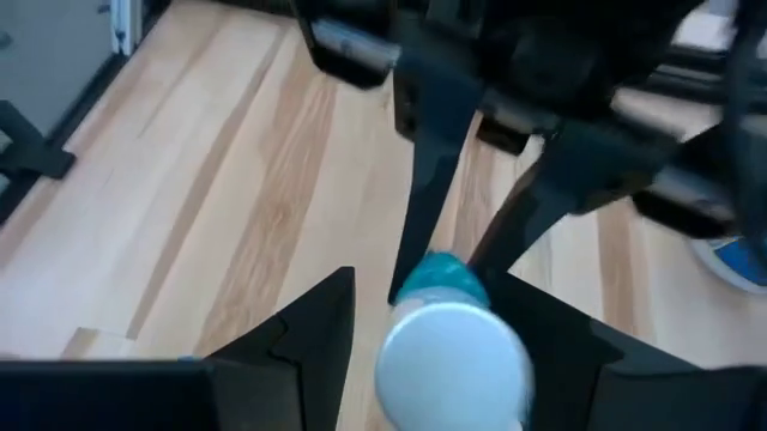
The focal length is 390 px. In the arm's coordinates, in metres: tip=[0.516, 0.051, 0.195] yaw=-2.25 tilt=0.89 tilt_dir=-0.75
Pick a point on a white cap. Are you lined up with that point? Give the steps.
White cap: pixel (453, 371)
Going straight down, the gripper lands at: (421, 282)
Gap right in the image ≈ -0.005 m, after correcting for the viewing angle (in raw pixels, the point is right of the landing spot)
Gap up in the image ≈ -0.029 m
Image right, in the arm's axes = (cos(yaw), sin(yaw)) = (cos(-2.25), sin(-2.25)) = (-0.628, -0.778)
Image up, in the arm's axes = (-sin(yaw), cos(yaw)) = (0.778, -0.628)
Move = gap right × image right + gap up × image up = -0.005 × (-0.628, -0.778) + (-0.029) × (0.778, -0.628) = (-0.019, 0.022) m
New position = tip + move = (0.516, 0.051) + (-0.019, 0.022) = (0.497, 0.073) m
Length of the move = √((-0.019)² + 0.022²) = 0.029 m
Lined up (within 0.02 m)? 0.029 ≥ 0.02, so no
